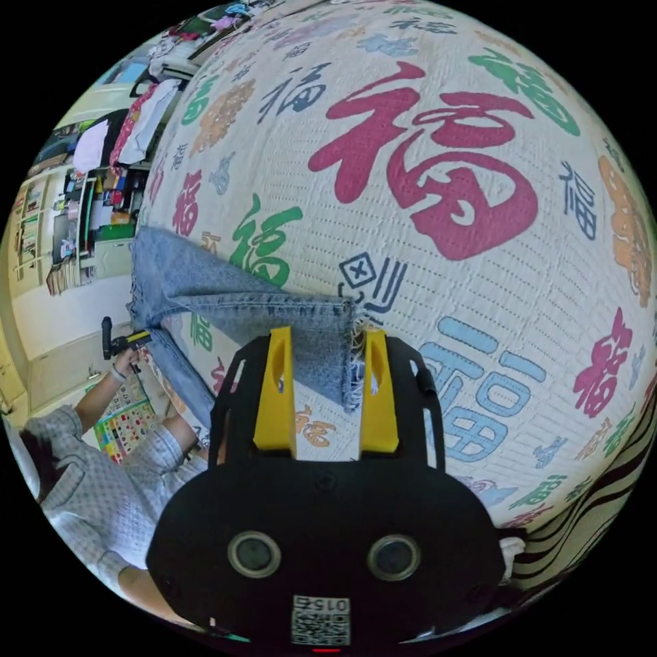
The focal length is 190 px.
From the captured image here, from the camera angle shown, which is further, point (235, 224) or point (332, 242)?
point (235, 224)

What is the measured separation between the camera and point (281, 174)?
6.19 inches

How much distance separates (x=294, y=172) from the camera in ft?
0.50

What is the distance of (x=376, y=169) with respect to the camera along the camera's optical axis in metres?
0.12

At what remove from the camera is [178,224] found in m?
0.27

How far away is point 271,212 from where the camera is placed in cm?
17.5

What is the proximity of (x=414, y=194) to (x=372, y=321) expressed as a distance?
11.2 cm

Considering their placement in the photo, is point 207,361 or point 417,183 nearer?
point 417,183

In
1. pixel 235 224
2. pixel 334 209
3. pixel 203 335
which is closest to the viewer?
pixel 334 209

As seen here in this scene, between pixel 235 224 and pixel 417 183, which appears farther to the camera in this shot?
pixel 235 224

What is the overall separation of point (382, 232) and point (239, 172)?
203mm

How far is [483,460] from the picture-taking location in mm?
147

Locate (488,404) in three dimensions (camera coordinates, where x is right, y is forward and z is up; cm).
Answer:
(14.7, 13.5, -6.6)

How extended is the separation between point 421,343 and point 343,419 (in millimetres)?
126

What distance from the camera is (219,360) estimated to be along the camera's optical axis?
297 mm

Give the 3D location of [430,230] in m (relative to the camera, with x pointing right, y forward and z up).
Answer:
(0.076, 0.123, 0.078)

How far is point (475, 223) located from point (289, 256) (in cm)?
16.7

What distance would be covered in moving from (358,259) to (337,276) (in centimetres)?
2.5

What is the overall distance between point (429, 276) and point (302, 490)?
0.498 feet

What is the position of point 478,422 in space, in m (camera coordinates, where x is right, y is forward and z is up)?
(0.145, 0.143, -0.088)

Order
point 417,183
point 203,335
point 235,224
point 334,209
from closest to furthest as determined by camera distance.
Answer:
point 417,183 < point 334,209 < point 235,224 < point 203,335

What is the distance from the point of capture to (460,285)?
0.12 metres

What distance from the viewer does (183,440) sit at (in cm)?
52.7
